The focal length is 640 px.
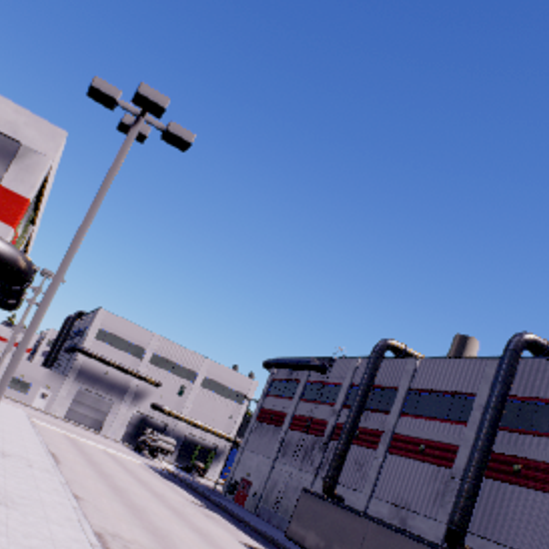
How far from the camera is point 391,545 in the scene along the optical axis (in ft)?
85.8

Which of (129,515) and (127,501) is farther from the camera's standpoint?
(127,501)

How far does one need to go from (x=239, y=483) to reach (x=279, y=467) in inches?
301

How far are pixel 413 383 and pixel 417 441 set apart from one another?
4.68 m

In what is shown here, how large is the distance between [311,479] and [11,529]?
1415 inches

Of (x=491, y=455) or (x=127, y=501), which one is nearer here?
(x=127, y=501)

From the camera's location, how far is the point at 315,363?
56.6 metres

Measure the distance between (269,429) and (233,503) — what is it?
307 inches

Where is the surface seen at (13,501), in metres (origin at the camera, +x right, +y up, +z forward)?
(-8.07, -7.09, 19.50)

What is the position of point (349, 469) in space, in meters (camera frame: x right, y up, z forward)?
(5.46, -14.30, 45.87)

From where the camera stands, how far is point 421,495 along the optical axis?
37.9 metres

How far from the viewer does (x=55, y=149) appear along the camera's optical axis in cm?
2001

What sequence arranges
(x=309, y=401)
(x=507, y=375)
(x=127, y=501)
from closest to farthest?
(x=127, y=501)
(x=507, y=375)
(x=309, y=401)

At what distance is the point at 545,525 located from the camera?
29.5 m

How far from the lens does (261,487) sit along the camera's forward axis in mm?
56145

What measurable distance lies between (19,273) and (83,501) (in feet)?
40.2

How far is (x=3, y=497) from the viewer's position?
19.5 meters

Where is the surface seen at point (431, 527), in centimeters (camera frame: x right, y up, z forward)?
(895, -1452, 3586)

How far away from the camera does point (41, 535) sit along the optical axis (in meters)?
16.8

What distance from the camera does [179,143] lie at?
14.6m

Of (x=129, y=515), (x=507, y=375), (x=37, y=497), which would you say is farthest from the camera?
(x=507, y=375)

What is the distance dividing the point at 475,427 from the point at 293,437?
73.9 ft
